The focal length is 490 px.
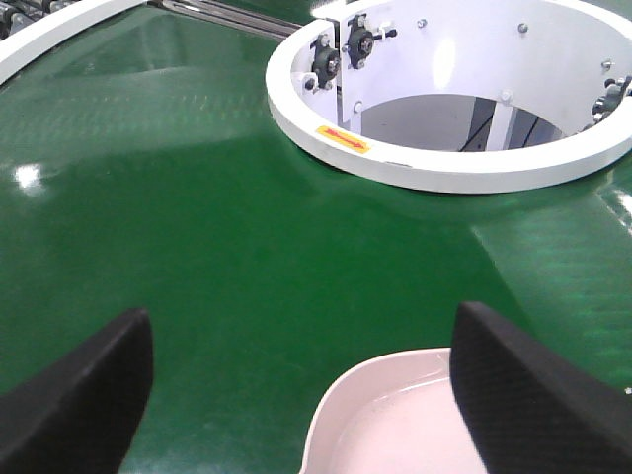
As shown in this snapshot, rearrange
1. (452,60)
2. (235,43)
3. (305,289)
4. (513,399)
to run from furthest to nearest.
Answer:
(452,60), (235,43), (305,289), (513,399)

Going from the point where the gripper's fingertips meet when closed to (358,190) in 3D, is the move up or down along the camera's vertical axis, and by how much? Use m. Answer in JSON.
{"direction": "up", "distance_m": 0.063}

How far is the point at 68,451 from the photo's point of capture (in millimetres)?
78

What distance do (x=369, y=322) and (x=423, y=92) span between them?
0.775 metres

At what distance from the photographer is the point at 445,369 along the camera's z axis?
0.402m

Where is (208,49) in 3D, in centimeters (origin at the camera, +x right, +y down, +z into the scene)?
(-18.2, -32.4, 94.9)

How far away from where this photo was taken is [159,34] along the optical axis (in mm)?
1025

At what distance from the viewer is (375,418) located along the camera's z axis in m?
0.388

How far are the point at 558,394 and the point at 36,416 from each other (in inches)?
3.14

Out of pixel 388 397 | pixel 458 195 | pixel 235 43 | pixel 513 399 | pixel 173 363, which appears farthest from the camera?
pixel 235 43

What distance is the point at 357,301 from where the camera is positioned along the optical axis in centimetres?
47.5

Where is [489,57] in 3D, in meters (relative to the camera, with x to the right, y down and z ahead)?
(0.389, -0.332, 1.024)

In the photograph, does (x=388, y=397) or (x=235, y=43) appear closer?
(x=388, y=397)

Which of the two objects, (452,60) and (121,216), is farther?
(452,60)

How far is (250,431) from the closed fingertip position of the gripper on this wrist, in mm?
306

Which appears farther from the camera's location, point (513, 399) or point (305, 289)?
point (305, 289)

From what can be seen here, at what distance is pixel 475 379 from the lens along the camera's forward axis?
10.8 cm

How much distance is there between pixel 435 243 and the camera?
0.523 meters

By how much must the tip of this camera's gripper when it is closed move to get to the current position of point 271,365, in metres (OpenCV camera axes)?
(-0.028, 0.101, 0.310)

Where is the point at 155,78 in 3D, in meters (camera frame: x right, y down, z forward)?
(-0.261, -0.245, 0.869)

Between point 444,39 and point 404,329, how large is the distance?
2.556 ft

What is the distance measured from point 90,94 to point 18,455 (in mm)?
875

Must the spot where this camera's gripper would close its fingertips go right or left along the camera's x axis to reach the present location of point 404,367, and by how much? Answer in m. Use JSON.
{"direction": "right", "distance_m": 0.080}

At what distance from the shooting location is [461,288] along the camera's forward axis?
47.7cm

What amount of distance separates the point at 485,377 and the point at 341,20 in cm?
91.6

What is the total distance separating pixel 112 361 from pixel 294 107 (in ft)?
2.024

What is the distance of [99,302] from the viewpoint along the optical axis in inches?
19.58
